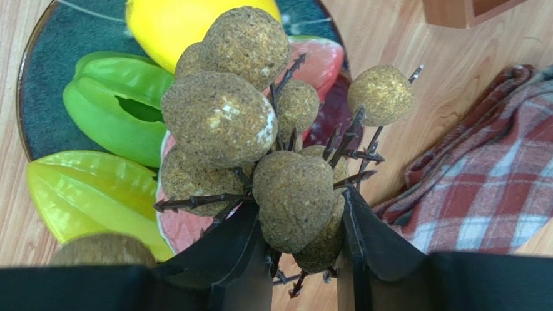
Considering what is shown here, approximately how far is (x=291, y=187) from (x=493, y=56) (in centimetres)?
35.0

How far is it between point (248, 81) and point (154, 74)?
0.376 ft

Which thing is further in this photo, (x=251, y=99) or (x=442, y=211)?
(x=442, y=211)

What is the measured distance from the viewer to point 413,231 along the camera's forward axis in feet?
1.147

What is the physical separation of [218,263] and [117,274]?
4.5 cm

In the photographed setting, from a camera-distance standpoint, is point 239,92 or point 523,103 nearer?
point 239,92

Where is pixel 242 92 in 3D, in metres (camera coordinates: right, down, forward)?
(-0.009, -0.017, 0.109)

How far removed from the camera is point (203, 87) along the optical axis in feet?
0.353

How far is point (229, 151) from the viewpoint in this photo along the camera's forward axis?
110 millimetres

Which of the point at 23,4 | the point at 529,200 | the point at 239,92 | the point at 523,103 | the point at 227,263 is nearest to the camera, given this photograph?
the point at 227,263

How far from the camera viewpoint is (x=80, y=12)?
222mm

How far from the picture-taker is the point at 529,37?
1.254 ft

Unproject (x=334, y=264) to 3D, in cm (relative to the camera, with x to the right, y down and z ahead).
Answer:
(1.8, 3.2, 12.0)

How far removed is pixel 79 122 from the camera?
0.220 meters

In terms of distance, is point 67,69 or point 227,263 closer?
point 227,263

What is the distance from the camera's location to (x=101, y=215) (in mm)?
222

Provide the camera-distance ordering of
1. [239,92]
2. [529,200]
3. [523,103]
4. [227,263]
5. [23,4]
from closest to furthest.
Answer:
[227,263] → [239,92] → [23,4] → [523,103] → [529,200]

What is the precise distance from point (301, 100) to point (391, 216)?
9.66 inches

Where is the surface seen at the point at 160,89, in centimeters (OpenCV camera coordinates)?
(-6.2, -3.6, 22.1)

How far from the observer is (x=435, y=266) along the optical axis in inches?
1.46

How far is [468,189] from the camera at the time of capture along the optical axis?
0.385 meters

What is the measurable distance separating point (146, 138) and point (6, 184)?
10.6cm

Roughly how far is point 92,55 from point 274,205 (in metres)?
0.161
